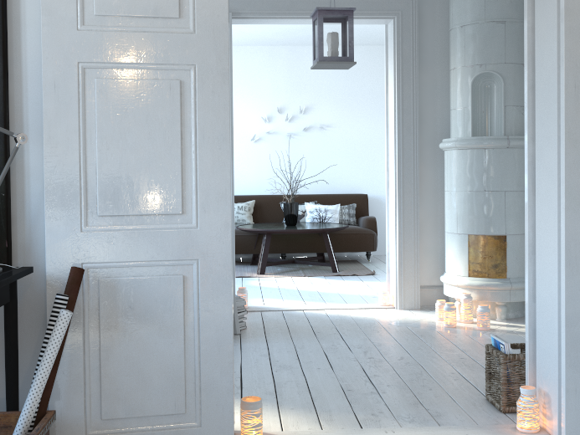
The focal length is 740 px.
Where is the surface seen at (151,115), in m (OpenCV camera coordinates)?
(-0.50, -0.37, 2.68)

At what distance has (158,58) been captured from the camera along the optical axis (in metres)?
2.68

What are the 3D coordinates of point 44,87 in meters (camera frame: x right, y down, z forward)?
(-0.86, -0.46, 2.59)

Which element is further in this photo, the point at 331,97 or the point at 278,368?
the point at 331,97

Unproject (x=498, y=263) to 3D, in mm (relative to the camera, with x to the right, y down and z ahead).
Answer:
(1508, 329, 5405)

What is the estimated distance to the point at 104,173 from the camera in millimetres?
2655

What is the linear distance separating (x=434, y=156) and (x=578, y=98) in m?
3.14

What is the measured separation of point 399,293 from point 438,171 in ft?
3.38

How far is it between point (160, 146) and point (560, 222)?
158 cm

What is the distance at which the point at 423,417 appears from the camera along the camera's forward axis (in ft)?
10.9

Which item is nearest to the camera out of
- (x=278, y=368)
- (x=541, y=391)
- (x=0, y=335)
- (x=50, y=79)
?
(x=50, y=79)

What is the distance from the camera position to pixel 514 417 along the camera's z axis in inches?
131

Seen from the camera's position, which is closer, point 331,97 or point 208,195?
point 208,195

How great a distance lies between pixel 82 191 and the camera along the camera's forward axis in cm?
264

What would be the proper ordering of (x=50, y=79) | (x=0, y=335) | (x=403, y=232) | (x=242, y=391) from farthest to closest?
(x=403, y=232) > (x=242, y=391) > (x=0, y=335) > (x=50, y=79)

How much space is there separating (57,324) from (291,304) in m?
3.95

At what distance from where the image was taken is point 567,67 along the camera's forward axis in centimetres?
282

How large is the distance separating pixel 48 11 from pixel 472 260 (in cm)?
377

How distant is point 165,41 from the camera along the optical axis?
2.68 m

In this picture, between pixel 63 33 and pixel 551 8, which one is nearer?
pixel 63 33

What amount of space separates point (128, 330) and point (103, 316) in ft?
0.34

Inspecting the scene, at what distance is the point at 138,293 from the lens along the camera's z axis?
2.70 metres

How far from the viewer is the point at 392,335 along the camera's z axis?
501 centimetres
